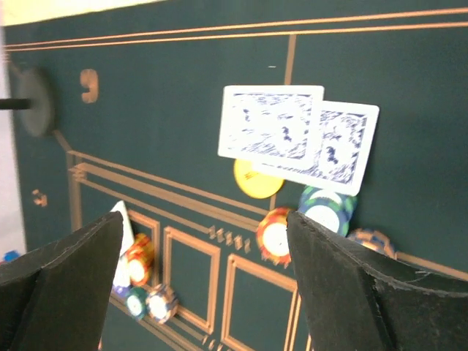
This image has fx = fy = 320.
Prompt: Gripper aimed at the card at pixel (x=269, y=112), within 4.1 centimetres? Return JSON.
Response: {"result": false}

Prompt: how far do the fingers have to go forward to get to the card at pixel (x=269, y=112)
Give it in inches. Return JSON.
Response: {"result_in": 5.5}

